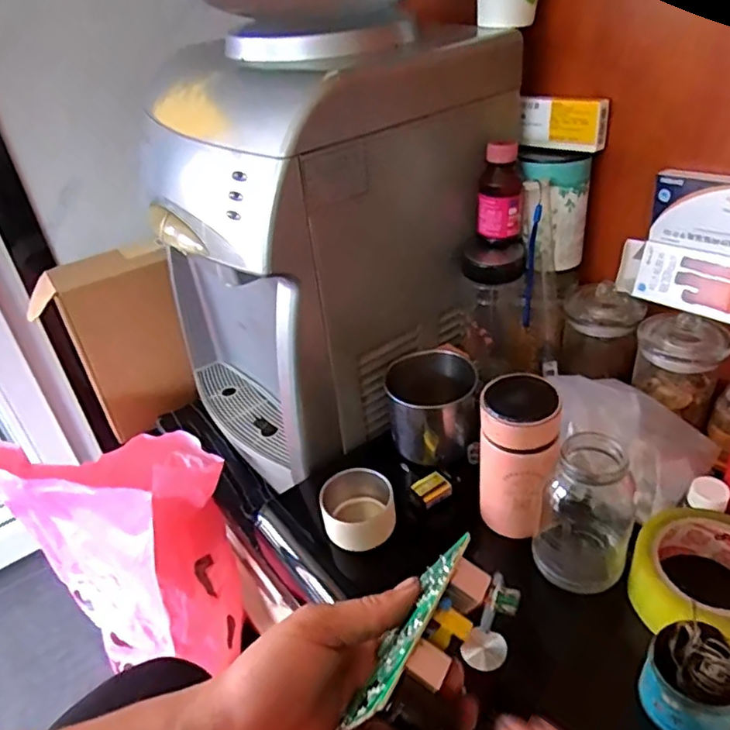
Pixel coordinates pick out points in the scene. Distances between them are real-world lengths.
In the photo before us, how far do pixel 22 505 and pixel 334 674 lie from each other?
1.927 ft

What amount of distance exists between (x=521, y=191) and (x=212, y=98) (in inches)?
11.78

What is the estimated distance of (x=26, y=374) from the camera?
953mm

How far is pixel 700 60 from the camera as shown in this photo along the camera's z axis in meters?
0.489

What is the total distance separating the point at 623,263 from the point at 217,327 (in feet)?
1.616

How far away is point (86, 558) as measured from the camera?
0.742m

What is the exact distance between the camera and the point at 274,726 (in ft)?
0.945

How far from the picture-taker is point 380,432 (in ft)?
2.175

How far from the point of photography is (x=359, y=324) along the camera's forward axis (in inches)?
23.34

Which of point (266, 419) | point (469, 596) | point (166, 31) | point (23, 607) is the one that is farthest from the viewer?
point (23, 607)

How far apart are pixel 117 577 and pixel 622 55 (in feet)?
2.561

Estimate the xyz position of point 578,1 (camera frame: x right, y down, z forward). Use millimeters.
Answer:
(198, -337, 551)

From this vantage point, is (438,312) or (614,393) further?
(438,312)

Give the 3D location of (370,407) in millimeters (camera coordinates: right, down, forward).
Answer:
(5, 46, 643)

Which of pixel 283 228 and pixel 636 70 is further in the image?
pixel 636 70

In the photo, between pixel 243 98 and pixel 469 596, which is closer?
pixel 469 596

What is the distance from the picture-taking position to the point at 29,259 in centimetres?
86.8

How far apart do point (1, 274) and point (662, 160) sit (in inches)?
33.63

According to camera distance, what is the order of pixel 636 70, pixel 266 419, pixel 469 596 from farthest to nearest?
pixel 266 419 → pixel 636 70 → pixel 469 596

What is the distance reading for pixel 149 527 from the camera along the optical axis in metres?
0.638

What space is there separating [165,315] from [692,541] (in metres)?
0.726

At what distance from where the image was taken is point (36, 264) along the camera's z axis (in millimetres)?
873

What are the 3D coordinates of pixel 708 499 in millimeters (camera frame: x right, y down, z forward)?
(283, 111, 489)
